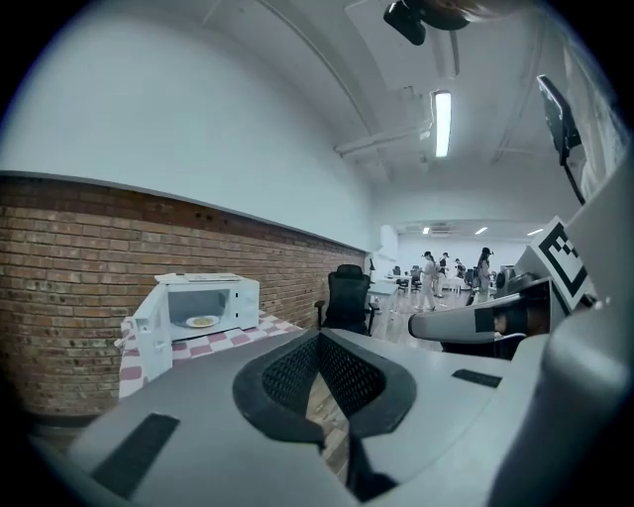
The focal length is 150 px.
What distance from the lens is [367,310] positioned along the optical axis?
1671 millimetres

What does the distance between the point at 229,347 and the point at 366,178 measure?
11.427ft

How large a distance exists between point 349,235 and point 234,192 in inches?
68.29

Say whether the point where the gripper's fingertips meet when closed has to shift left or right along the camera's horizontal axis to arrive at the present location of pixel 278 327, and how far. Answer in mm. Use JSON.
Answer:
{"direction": "left", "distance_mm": 216}

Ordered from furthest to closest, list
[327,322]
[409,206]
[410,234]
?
1. [410,234]
2. [409,206]
3. [327,322]

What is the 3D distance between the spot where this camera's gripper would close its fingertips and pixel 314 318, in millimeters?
1869

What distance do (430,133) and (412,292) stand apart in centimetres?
531.9

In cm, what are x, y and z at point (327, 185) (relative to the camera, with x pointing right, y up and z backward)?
(12.3, 82.7, -174.5)

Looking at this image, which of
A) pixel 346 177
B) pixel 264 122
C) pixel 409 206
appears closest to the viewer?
pixel 264 122

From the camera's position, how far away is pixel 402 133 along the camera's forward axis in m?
1.44

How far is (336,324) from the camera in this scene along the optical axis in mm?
1556

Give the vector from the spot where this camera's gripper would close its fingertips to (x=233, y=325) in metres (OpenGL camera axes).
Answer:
(-0.426, -0.308, -0.537)

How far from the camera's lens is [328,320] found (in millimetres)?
1655

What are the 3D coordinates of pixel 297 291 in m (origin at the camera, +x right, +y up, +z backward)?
(-0.208, -0.412, -1.553)

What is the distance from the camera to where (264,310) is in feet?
3.99

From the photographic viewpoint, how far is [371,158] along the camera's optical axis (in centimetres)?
239.9

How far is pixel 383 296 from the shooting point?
190.3cm

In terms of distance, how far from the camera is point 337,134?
193.5 centimetres

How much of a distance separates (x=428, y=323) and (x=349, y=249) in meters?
2.53

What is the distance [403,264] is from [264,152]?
6.60 meters

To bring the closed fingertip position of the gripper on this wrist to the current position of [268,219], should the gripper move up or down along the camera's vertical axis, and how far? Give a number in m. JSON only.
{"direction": "up", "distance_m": 0.310}

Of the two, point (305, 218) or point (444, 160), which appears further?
point (444, 160)

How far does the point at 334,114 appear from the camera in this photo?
159.4 cm

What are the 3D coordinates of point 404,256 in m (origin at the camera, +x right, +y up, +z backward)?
(3.793, -0.177, -5.979)

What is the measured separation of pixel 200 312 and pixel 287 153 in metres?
1.39

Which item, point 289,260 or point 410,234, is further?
point 410,234

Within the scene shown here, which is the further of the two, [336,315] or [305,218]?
[336,315]
